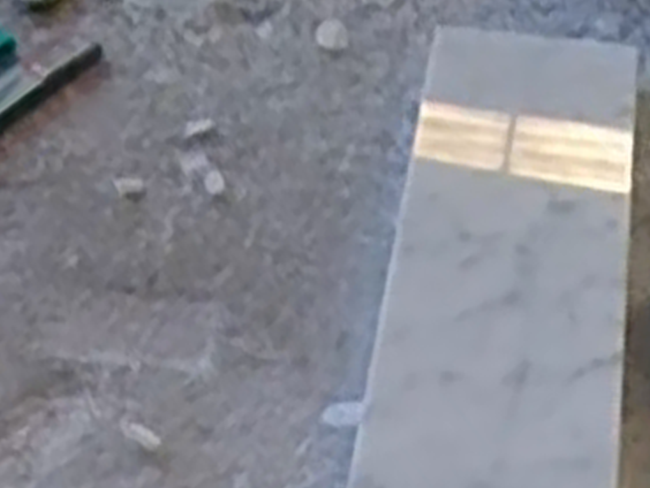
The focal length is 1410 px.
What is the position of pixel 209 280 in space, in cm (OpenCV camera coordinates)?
(-5.3, 1.6, 63.7)

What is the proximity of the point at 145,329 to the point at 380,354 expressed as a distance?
10.8 cm

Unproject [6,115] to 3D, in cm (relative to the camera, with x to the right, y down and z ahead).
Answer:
(-15.9, -6.4, 69.6)

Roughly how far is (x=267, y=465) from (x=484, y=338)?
0.10 metres

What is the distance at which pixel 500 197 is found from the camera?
2.101 ft

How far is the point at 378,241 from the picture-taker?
641 millimetres

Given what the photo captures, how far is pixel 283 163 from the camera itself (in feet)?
2.25

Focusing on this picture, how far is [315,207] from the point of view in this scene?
66.1 centimetres

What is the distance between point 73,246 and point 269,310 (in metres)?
0.10

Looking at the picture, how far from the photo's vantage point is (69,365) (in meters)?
0.61

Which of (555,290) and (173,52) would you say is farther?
(173,52)

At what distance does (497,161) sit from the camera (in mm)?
658

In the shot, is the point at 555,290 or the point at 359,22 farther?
the point at 359,22

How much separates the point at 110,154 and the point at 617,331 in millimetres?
257

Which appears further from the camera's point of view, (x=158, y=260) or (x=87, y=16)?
(x=87, y=16)

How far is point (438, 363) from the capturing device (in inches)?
22.98

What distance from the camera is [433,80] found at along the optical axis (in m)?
0.70

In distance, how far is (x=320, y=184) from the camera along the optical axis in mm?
671

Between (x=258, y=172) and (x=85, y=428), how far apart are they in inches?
6.34

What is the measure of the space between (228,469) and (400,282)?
11.1 centimetres

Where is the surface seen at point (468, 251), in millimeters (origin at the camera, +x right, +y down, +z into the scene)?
(63, 3, 618)
